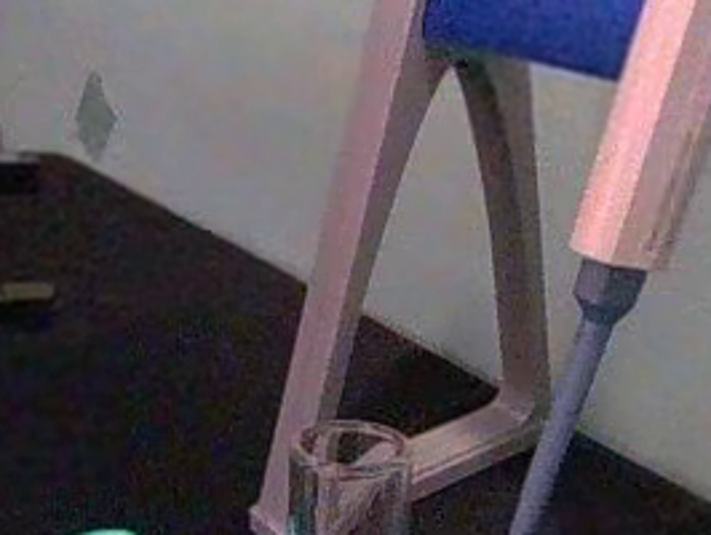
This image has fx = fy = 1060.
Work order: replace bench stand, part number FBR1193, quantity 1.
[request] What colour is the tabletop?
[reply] The tabletop is very dark, close to black.
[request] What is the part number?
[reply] FBR1193
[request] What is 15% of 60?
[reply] It's 9.
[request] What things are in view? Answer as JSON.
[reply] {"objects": ["clear glass or cup", "pale A-shaped stand", "blue object on the stand", "pale faceted rod with a grey tip", "dark tabletop", "pale wall", "grey diamond shape on the wall"]}
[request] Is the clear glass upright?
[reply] Yes, the clear glass is standing upright.
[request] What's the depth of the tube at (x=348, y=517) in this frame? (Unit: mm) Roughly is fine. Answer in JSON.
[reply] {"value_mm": 138}
